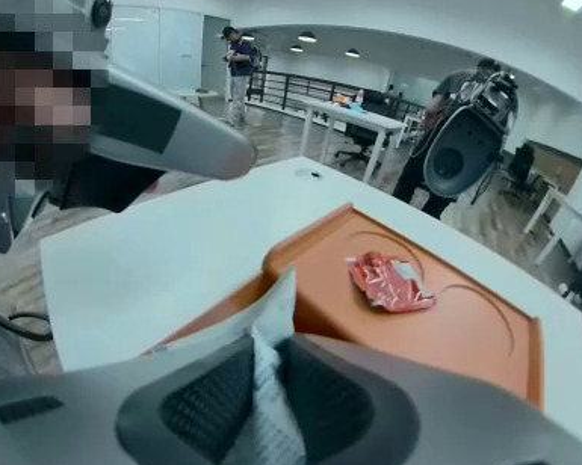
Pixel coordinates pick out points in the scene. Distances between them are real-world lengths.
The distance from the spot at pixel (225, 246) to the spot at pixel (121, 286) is 131 mm.
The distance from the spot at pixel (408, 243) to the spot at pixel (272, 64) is 6404 mm.
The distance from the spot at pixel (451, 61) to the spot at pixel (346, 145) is 2670 mm.
